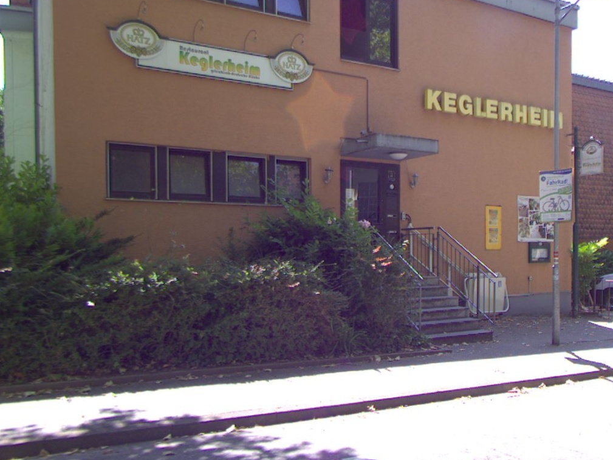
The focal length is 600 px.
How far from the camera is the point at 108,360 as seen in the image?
6871mm

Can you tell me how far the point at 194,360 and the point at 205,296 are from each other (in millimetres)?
851

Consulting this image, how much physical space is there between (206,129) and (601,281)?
45.3ft

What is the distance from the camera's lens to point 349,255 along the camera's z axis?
32.1 feet

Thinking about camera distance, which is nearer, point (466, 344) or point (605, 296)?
point (466, 344)

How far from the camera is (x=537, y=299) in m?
14.8

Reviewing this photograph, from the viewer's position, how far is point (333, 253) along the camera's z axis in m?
10.00

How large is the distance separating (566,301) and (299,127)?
29.5ft

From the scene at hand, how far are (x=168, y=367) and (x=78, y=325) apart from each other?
1112 millimetres

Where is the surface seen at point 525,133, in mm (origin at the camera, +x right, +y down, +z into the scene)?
(5435, -2301, 14690)

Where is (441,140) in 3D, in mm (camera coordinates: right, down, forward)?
(3039, -1921, 13386)

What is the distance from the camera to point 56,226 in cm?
778

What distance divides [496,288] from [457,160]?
2990 millimetres

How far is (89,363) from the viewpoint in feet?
22.2

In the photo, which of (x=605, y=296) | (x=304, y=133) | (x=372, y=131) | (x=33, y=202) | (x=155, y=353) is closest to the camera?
(x=155, y=353)

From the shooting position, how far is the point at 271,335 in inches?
307

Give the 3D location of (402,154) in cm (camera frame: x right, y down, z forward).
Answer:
(195, -146, 1210)

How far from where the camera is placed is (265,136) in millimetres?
11356

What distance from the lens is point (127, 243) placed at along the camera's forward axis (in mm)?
10109

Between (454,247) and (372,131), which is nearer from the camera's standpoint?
(372,131)

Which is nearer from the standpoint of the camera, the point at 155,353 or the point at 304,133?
the point at 155,353

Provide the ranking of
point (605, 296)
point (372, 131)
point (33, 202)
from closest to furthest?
1. point (33, 202)
2. point (372, 131)
3. point (605, 296)

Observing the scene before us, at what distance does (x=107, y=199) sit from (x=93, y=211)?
0.31m
